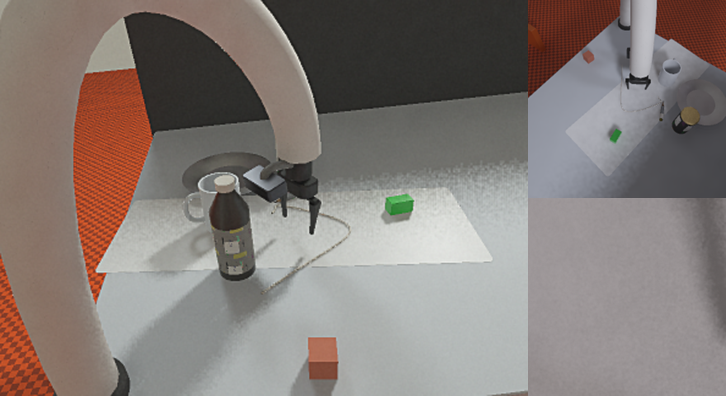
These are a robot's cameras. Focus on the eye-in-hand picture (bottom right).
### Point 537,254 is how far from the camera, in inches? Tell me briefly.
Its depth is about 6 inches.

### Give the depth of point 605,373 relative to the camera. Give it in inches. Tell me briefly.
The camera is 6 inches from point 605,373.

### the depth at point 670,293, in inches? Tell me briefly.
The camera is 6 inches from point 670,293.

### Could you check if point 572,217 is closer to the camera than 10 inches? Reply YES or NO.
YES

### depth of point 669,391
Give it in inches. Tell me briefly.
Approximately 6 inches.

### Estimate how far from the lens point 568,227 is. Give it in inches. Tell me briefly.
6 inches from the camera.

